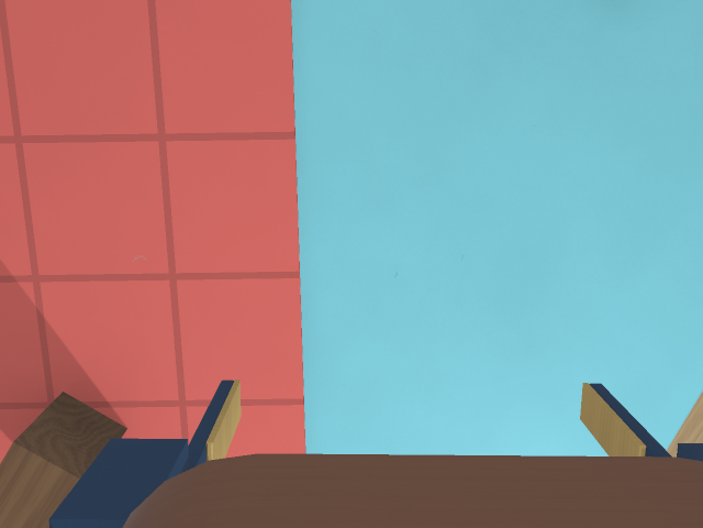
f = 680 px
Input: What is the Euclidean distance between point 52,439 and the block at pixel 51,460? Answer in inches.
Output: 0.4 inches.
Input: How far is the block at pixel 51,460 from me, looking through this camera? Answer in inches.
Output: 9.0 inches.
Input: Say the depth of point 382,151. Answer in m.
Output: 0.245 meters.
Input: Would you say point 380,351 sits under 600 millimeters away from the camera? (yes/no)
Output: Yes.
